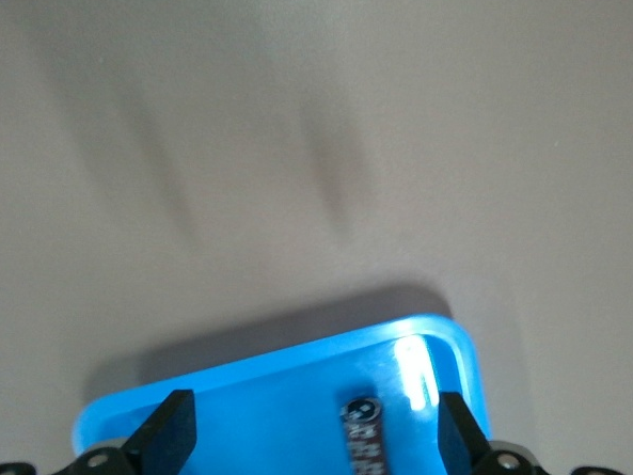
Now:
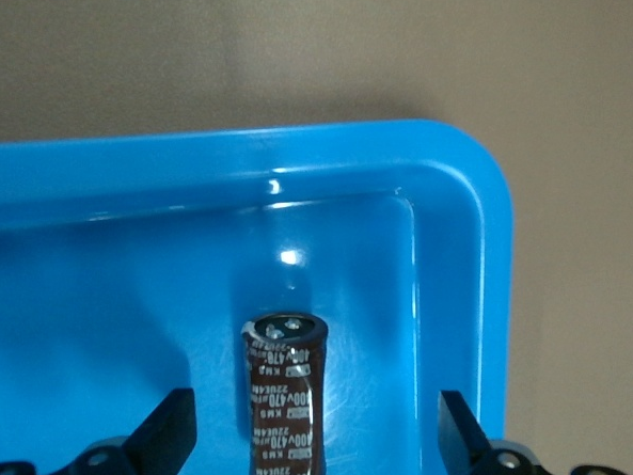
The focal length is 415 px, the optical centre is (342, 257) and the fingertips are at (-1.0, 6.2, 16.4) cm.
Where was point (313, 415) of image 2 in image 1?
[381, 453]
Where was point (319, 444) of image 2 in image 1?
[387, 467]
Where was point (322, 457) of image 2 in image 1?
[390, 473]
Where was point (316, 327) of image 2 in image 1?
[376, 410]
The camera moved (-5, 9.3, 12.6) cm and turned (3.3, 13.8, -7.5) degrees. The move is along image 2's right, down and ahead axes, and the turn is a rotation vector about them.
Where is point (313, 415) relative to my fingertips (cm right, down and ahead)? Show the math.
Match in image 1: (381, 453)
Lens distortion: small
With the camera's turn undone = (381, 453) rotated by (-3.3, -13.8, 7.5) degrees = (251, 483)
Parallax in y = 483 − 415 = 68 px
Pixels from centre = 483 − 257 = 226 px
Depth = (focal length × move down − pixels from centre × move ahead) / parallax = (415 × 9.3 − 226 × 12.6) / 68 = (3859.5 − 2847.6) / 68 = 1011.9 / 68 = 14.9 cm
Right of the camera = (x − centre x) × depth / focal length = (313 − 342) × 14.9 / 415 = -1.0 cm
Down from the camera = (y − centre y) × depth / focal length = (415 − 257) × 14.9 / 415 = 5.7 cm
Offset = (right, down, depth) − fingertips = (-1.0, 5.7, 14.9) − (-1.0, 6.2, 16.4) = (0.0, -0.5, -1.5) cm
Between the fingers? yes
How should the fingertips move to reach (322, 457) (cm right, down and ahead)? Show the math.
Match in image 1: (390, 473)
Lens distortion: small
With the camera's turn undone = (390, 473) rotated by (-3.3, -13.8, 7.5) degrees = (258, 505)
Parallax in x = 258 − 322 = -64 px
Pixels from centre = 258 − 342 = -84 px
Depth = (focal length × move right − pixels from centre × move ahead) / parallax = (415 × (-5) − (-84) × 12.6) / (-64) = (-2075 − (-1058.4)) / (-64) = -1016.6 / (-64) = 15.9 cm
Right of the camera = (x − centre x) × depth / focal length = (322 − 342) × 15.9 / 415 = -0.8 cm
Down from the camera = (y − centre y) × depth / focal length = (457 − 257) × 15.9 / 415 = 7.7 cm
Offset = (right, down, depth) − fingertips = (-0.8, 7.7, 15.9) − (-1.0, 6.2, 16.4) = (0.2, 1.5, -0.5) cm
Between the fingers? maybe
